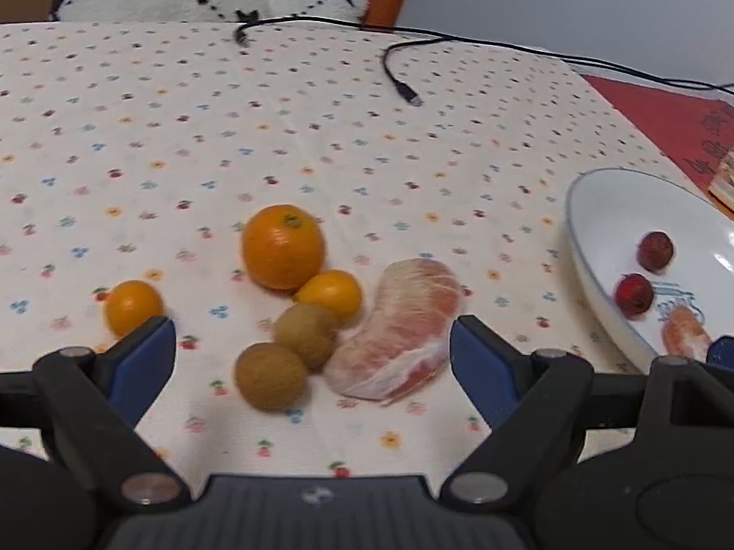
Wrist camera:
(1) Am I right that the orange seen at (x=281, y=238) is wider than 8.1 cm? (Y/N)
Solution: N
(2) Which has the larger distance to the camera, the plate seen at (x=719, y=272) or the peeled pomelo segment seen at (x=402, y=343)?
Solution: plate
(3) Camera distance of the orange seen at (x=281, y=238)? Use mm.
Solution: 241
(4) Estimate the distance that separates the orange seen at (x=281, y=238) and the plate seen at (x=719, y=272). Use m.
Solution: 0.314
